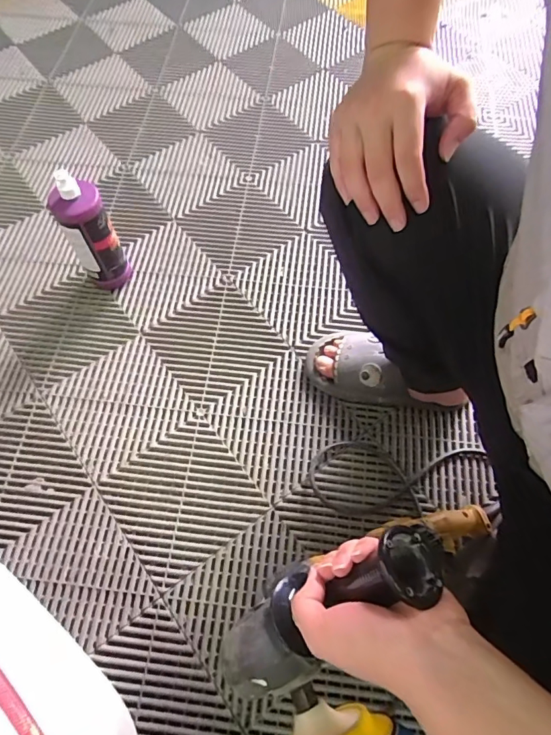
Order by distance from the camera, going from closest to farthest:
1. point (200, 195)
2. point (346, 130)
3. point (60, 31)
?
point (346, 130) < point (200, 195) < point (60, 31)

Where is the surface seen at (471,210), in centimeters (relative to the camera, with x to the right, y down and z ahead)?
(18.2, -14.5, 42.6)

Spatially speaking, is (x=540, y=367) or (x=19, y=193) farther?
(x=19, y=193)

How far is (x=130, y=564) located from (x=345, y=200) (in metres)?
0.60

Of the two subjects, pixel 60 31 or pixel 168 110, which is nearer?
pixel 168 110

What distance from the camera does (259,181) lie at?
1056 mm

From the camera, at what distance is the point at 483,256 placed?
0.46m

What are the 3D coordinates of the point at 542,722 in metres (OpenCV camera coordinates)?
(0.145, 0.193, 0.250)

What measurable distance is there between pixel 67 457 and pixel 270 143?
84.5 cm

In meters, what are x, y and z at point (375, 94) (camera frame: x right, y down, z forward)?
(0.083, -0.225, 0.379)

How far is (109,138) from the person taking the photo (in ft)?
3.73

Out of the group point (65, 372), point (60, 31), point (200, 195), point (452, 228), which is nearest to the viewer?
point (452, 228)

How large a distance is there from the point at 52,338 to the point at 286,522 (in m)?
0.56

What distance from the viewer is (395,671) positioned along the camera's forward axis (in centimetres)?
27.8

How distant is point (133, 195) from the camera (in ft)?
3.45

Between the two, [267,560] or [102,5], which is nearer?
[267,560]

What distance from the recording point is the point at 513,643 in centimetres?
43.2

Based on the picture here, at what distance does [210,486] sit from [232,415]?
126 mm

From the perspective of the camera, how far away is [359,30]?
124.7 centimetres

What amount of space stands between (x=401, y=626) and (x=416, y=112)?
372 mm

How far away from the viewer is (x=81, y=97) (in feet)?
3.99

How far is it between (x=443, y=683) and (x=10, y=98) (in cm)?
152.8

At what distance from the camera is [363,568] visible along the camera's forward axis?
33.7cm
